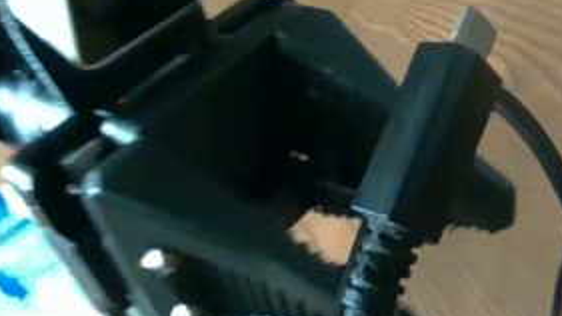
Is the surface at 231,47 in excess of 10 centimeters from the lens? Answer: yes
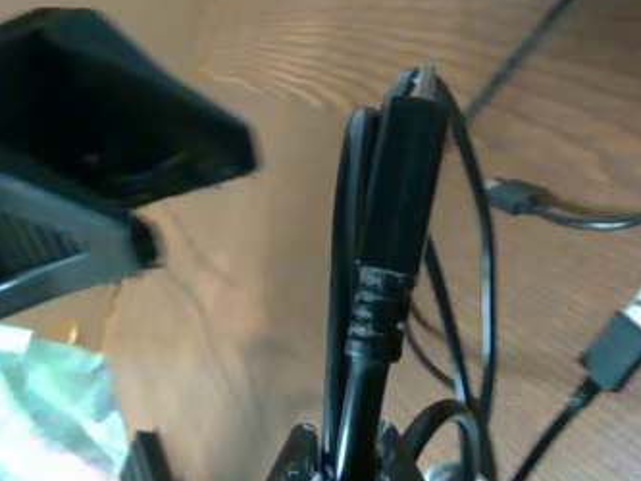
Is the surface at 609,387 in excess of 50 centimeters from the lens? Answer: no
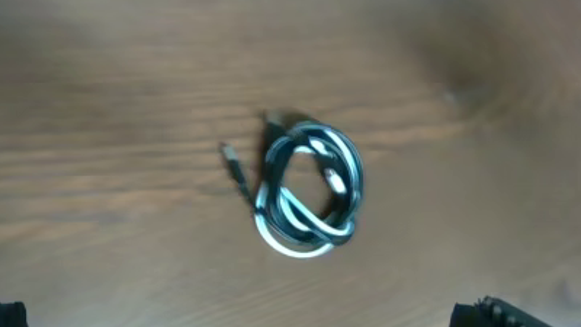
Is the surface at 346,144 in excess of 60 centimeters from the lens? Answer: no
